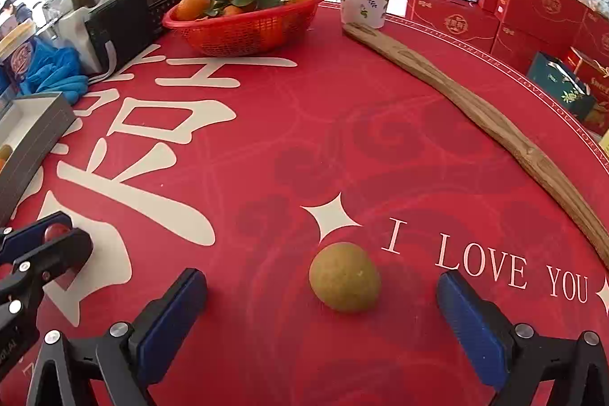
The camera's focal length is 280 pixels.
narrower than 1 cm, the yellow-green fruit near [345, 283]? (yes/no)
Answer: no
